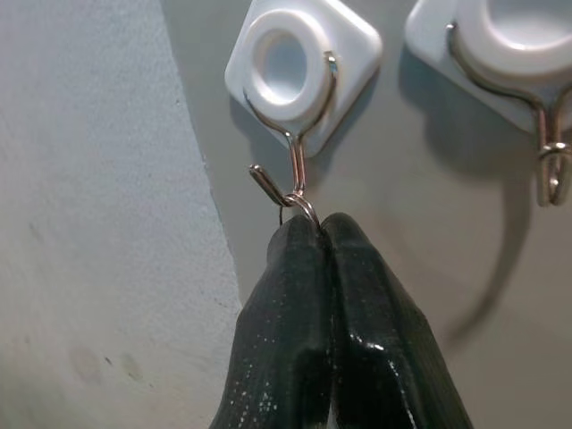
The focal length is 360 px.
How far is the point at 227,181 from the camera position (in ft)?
0.489

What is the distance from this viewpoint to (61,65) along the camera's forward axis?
0.663 feet

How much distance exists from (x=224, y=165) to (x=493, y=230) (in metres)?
0.098

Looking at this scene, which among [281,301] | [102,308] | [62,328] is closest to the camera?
[281,301]

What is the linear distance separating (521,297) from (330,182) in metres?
0.060

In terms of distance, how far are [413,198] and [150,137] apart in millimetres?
127

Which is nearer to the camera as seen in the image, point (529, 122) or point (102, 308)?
point (529, 122)

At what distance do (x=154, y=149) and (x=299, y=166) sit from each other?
0.095 m

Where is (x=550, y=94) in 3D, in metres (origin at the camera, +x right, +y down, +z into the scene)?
(0.051, -0.023, 0.070)

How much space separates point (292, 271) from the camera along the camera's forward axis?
68 mm

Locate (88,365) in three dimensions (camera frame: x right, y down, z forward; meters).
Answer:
(-0.195, 0.151, 0.356)

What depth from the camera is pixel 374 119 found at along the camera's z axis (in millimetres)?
100

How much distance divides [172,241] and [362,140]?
12.5 centimetres

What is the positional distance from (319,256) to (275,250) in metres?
0.011

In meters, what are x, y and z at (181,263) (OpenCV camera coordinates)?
(-0.055, 0.028, 0.193)

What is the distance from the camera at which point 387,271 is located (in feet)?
0.241

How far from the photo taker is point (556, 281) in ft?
0.286

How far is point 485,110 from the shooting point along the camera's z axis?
83 millimetres

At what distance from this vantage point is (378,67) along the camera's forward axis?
0.303 ft

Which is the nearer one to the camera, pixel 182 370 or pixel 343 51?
pixel 343 51

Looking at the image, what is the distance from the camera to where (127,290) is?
244 mm

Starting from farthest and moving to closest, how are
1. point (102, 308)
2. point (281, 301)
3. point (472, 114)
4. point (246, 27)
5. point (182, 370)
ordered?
point (102, 308) > point (182, 370) > point (246, 27) > point (472, 114) > point (281, 301)
